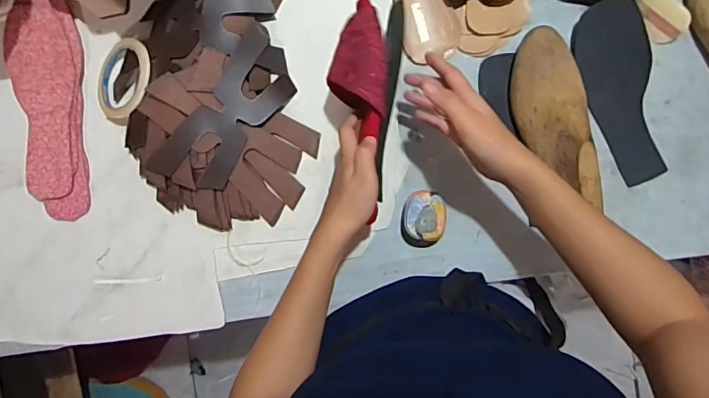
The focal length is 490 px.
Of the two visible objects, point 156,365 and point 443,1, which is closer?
point 443,1

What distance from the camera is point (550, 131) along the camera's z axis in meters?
0.534

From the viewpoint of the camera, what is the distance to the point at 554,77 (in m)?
0.541

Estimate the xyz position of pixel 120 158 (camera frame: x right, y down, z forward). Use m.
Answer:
(-0.299, -0.051, 0.616)

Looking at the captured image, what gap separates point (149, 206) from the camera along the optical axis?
0.619 metres

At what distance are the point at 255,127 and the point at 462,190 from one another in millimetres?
263

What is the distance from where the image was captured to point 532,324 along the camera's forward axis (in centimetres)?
50.5

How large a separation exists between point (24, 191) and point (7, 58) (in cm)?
17.1

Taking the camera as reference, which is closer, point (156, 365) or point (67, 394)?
point (67, 394)

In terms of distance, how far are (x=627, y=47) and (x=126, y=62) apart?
0.595m

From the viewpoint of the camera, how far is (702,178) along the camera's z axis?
571 millimetres

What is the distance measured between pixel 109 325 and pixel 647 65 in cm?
73.4

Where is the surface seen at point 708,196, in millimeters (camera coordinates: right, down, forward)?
(406, -3, 570)

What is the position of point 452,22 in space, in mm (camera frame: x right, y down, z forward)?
(116, -211, 583)

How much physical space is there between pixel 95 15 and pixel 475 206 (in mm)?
545

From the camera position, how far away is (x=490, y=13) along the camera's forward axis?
1.904ft

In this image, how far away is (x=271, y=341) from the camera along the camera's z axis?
17.82 inches

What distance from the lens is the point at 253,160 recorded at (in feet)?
1.934

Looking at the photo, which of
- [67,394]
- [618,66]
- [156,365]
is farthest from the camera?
[156,365]

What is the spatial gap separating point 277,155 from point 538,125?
0.304m

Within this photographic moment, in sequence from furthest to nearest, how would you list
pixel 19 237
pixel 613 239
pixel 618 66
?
pixel 19 237 → pixel 618 66 → pixel 613 239

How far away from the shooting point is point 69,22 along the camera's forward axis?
0.618m

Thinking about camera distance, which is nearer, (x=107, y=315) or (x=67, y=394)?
(x=107, y=315)
